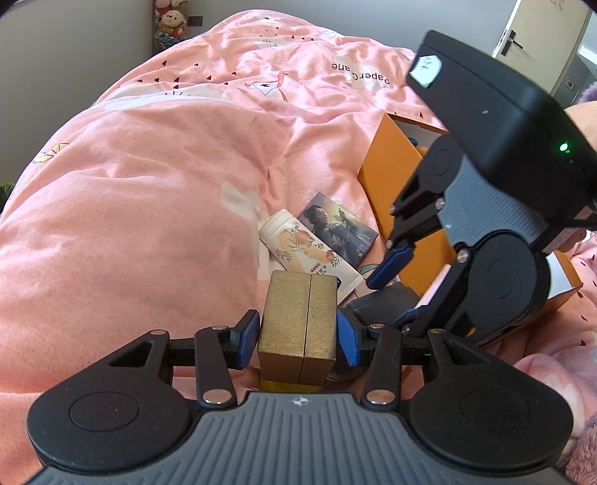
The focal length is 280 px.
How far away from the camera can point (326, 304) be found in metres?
0.158

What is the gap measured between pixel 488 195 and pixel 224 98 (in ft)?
1.333

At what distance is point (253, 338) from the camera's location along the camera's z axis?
0.418 ft

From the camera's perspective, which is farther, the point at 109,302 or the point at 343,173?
the point at 343,173

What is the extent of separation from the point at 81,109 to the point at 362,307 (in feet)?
6.000

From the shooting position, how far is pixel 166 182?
20.2 centimetres

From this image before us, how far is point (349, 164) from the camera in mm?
395

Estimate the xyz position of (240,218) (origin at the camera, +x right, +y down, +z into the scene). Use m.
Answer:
(-0.057, -0.029, 0.258)

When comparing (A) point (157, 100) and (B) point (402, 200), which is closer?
(B) point (402, 200)

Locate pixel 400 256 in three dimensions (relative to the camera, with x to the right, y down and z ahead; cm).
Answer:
(7.4, 0.5, 19.9)

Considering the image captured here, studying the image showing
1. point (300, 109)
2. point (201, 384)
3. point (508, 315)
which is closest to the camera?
point (201, 384)

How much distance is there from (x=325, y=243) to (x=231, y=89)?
30.6 cm

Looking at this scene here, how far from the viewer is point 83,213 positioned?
13.4 centimetres

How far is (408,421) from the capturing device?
5.2 centimetres

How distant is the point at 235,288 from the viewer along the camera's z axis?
226 mm

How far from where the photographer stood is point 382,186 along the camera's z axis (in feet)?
1.138

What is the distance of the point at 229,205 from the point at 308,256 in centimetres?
9.5

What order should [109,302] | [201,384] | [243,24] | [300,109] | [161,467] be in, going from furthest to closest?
1. [243,24]
2. [300,109]
3. [109,302]
4. [201,384]
5. [161,467]

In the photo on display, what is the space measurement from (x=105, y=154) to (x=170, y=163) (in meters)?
0.066

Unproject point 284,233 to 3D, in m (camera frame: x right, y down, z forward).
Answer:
(-0.016, -0.017, 0.292)

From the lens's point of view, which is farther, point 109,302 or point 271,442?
point 109,302

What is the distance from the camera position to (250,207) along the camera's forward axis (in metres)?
0.293

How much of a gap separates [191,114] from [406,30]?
2046 mm
